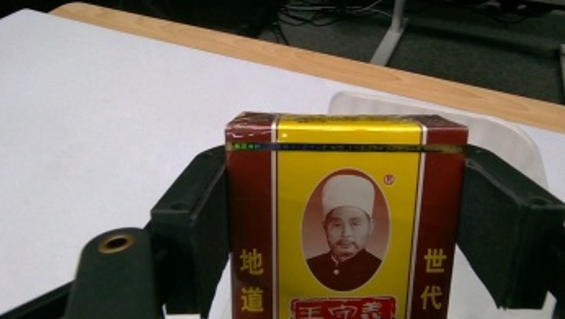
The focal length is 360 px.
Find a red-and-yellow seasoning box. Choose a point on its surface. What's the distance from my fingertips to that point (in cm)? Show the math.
Where the fingertips would meet: at (339, 162), depth ≈ 11.2 cm
Red-and-yellow seasoning box: at (343, 182), depth ≈ 8.5 cm
Forward = object depth − fingertip depth = 8.5 − 11.2 = -2.7 cm
Right of the fingertips ≈ -0.1 cm
Down from the fingertips ≈ 0.3 cm
Distance = √(forward² + right² + down²) = √((-2.7)² + (-0.1)² + 0.3²) = 2.7 cm
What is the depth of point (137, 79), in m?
0.393
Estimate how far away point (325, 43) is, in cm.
162.4
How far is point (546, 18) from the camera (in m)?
1.764
